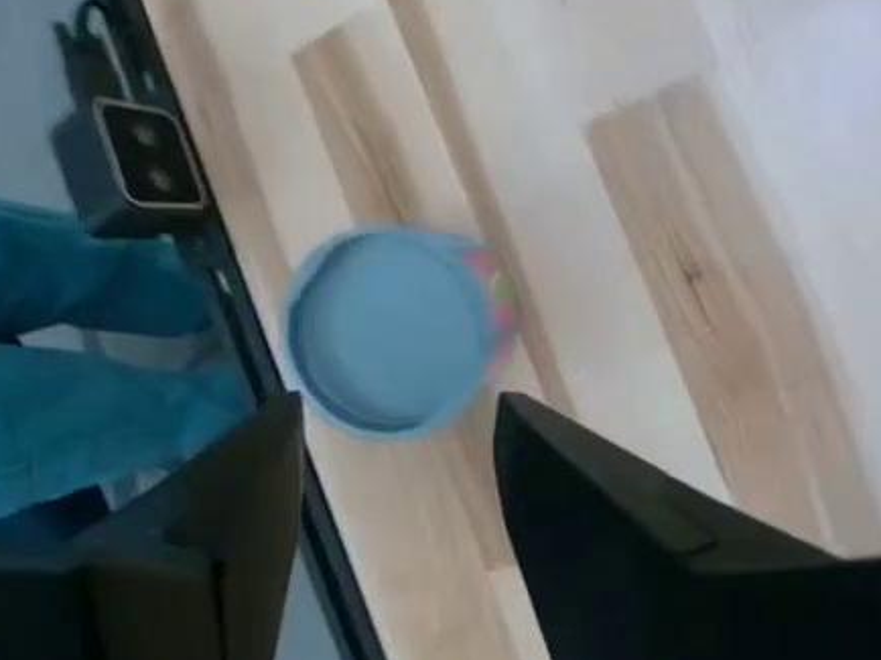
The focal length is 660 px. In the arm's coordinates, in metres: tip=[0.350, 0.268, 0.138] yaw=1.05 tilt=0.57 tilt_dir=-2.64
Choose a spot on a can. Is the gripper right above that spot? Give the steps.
Can: at (394, 327)
Spot straight below the gripper: (561, 336)
Gap right in the picture ≈ -0.040 m
Gap up in the picture ≈ 0.006 m
Picture right, in the arm's axes = (cos(yaw), sin(yaw)) = (cos(1.05), sin(1.05)) = (0.498, 0.867)
Picture up, in the arm's axes = (-sin(yaw), cos(yaw)) = (-0.867, 0.498)
Move = gap right × picture right + gap up × picture up = -0.040 × (0.498, 0.867) + 0.006 × (-0.867, 0.498) = (-0.025, -0.032) m
Goal = tip + move = (0.350, 0.268) + (-0.025, -0.032) = (0.325, 0.236) m
Length of the move = √((-0.025)² + (-0.032)²) = 0.041 m
Lined up (within 0.02 m)? 0.041 ≥ 0.02, so no
